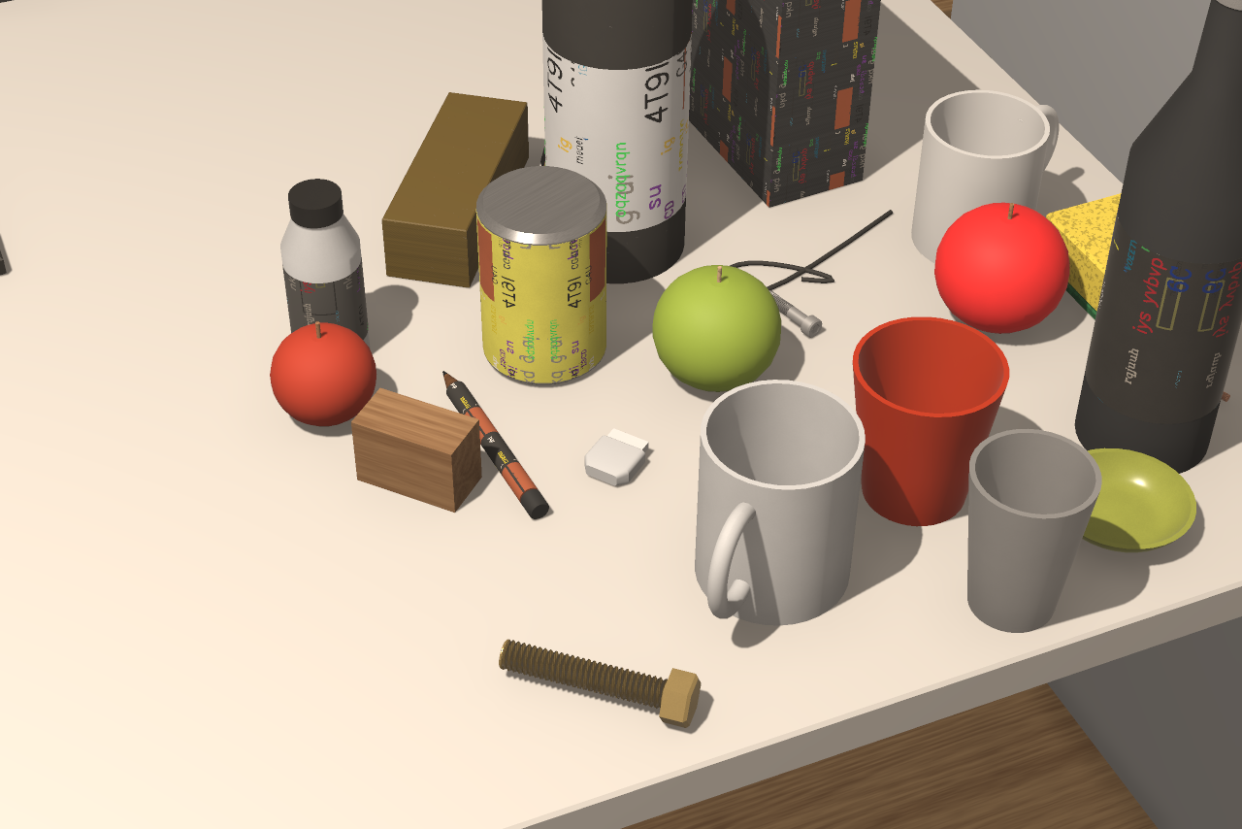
[request] Which is closest to the camera between the can at (542, 274) and point (696, 84)?
(a) point (696, 84)
(b) the can at (542, 274)
[reply] (b)
[request] Report the depth value at point (364, 810).
(a) 98.1 cm
(b) 53.8 cm
(c) 29.5 cm
(d) 178.7 cm
[reply] (a)
[request] Range to the bowl at (1138, 503)?
(a) 218.0 cm
(b) 59.2 cm
(c) 113.6 cm
(d) 30.9 cm
[reply] (c)
[request] Tell me how far into the scene point (1110, 343) sits, measured from the camera.
(a) 112.1 cm
(b) 14.4 cm
(c) 28.5 cm
(d) 56.6 cm
[reply] (a)
[request] need distance the can at (542, 274) to the bowl at (1138, 503)
(a) 35.3 cm
(b) 22.6 cm
(c) 55.1 cm
(d) 14.5 cm
[reply] (a)
[request] Is the mug at (979, 176) more distant from the camera than 60 cm?
(a) Yes
(b) No
[reply] (a)
[request] Of the two, point (1062, 203) and point (523, 199), which is closest to the camera?
(a) point (1062, 203)
(b) point (523, 199)
[reply] (b)
